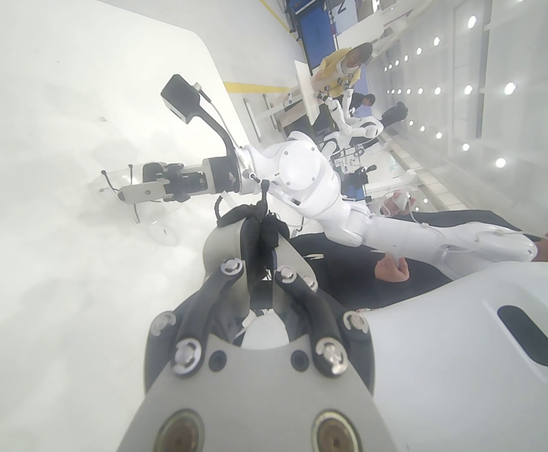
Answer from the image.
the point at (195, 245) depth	43.0 centimetres
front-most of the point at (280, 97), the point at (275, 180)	the point at (275, 180)
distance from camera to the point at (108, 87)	33.3 centimetres
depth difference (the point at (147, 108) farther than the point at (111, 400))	13.1 centimetres
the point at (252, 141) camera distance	222.1 centimetres
